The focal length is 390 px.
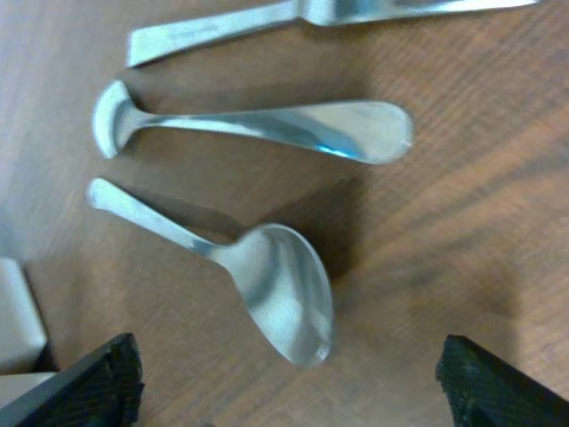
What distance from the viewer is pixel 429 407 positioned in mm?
115

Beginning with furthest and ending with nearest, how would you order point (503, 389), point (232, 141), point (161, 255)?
point (161, 255) → point (232, 141) → point (503, 389)

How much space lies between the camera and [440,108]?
11.2cm

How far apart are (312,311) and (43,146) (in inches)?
10.38

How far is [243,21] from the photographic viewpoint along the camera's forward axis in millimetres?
158

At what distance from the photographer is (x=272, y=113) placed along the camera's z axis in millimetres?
145

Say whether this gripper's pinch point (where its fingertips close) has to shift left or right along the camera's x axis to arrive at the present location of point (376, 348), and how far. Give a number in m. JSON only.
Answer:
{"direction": "right", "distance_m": 0.029}

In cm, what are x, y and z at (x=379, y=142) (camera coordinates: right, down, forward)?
(3.0, -2.2, 12.1)

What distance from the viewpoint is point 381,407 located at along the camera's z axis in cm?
12.4

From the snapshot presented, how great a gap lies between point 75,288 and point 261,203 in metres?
0.17

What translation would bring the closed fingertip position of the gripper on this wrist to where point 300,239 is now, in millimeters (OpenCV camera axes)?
(4, -26, 30)

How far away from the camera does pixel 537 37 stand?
9.7 cm

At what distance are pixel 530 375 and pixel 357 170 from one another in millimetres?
76

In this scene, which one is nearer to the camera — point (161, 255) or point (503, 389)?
point (503, 389)

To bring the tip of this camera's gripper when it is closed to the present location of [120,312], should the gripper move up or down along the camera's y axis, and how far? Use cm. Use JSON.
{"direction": "down", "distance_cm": 2.2}

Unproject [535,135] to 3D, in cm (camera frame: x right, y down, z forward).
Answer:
(6.5, -2.0, 9.8)

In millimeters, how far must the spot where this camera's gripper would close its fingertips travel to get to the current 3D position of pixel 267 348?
62

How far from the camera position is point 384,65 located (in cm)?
12.3

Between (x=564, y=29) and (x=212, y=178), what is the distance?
0.13 meters

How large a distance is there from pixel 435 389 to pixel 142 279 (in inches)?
6.05

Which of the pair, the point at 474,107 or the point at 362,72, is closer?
the point at 474,107

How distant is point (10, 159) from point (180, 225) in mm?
240

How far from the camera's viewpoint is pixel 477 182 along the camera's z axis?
106 millimetres

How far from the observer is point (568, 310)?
0.09m

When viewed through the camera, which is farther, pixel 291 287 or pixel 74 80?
pixel 74 80

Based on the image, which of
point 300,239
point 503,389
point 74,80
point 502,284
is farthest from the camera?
point 74,80

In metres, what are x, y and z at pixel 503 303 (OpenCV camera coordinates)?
(0.059, 0.024, 0.103)
